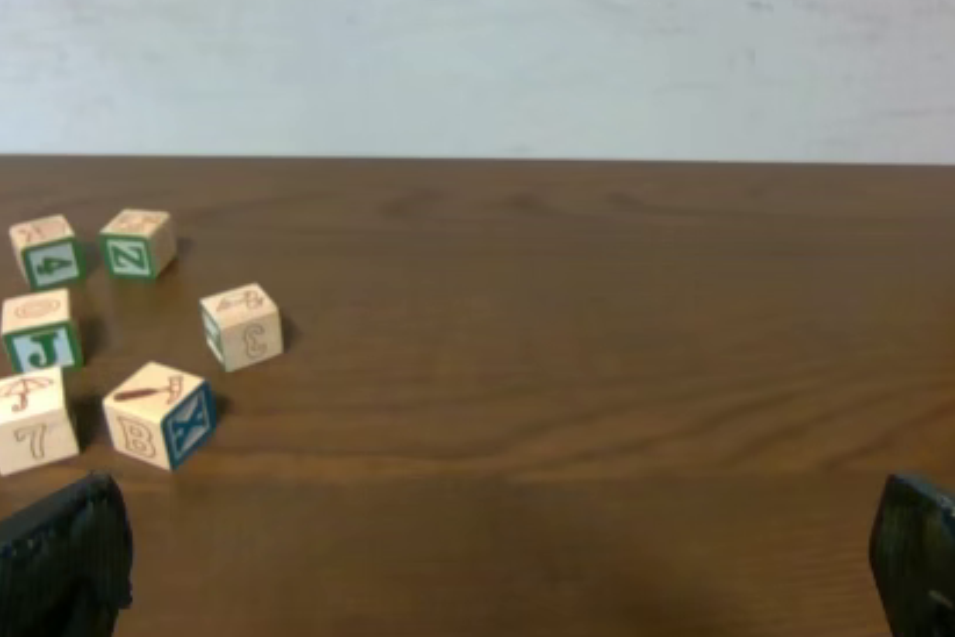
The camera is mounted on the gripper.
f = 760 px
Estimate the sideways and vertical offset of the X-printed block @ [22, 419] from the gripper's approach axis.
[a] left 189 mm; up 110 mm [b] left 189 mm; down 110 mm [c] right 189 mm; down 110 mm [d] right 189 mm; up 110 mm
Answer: b
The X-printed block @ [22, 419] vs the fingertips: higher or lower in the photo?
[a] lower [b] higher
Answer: b
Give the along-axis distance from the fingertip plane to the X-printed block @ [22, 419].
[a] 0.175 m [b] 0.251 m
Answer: a
